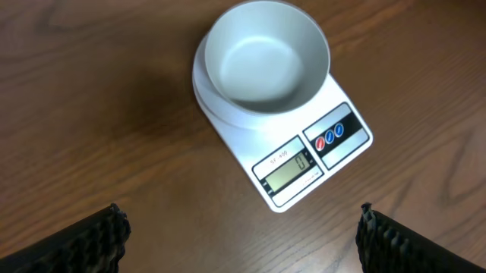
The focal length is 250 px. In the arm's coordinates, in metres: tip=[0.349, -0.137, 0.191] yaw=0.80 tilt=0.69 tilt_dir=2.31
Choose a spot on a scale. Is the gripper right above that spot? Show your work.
Scale: pixel (292, 147)
Going straight down, the gripper lands at: (234, 205)
Error right in the picture ~ 0.065 m
Error up in the picture ~ 0.066 m
Picture right, in the arm's axes = (cos(yaw), sin(yaw)) = (cos(0.80), sin(0.80)) = (0.697, 0.717)
Picture up, in the arm's axes = (-sin(yaw), cos(yaw)) = (-0.717, 0.697)
Move = error right * picture right + error up * picture up = 0.065 * (0.697, 0.717) + 0.066 * (-0.717, 0.697) = (-0.002, 0.093) m
Target = tip + move = (0.349, -0.137) + (-0.002, 0.093) = (0.347, -0.044) m
Distance to move = sqrt((-0.002)**2 + 0.093**2) = 0.093 m
Lined up (within 0.02 m)? 0.093 >= 0.02, so no
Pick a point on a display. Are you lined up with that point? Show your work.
Display: pixel (296, 165)
Going straight down, the gripper lands at: (234, 205)
Error right in the picture ~ 0.069 m
Error up in the picture ~ 0.045 m
Picture right, in the arm's axes = (cos(yaw), sin(yaw)) = (cos(0.80), sin(0.80)) = (0.697, 0.717)
Picture up, in the arm's axes = (-sin(yaw), cos(yaw)) = (-0.717, 0.697)
Move = error right * picture right + error up * picture up = 0.069 * (0.697, 0.717) + 0.045 * (-0.717, 0.697) = (0.016, 0.081) m
Target = tip + move = (0.349, -0.137) + (0.016, 0.081) = (0.365, -0.056) m
Distance to move = sqrt(0.016**2 + 0.081**2) = 0.083 m
Lined up (within 0.02 m)? 0.083 >= 0.02, so no
